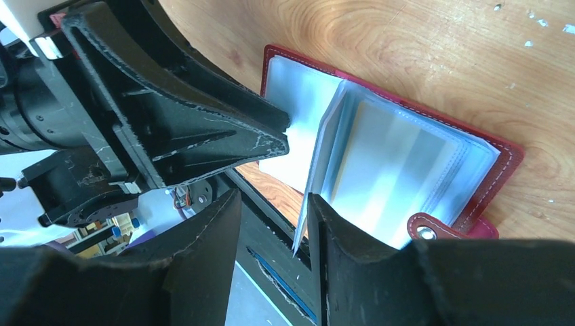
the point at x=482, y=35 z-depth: 12 cm
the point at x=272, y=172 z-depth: 26 cm
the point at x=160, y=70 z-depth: 14 cm
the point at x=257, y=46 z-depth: 21 cm
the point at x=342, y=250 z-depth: 7 cm
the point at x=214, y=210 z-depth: 11 cm
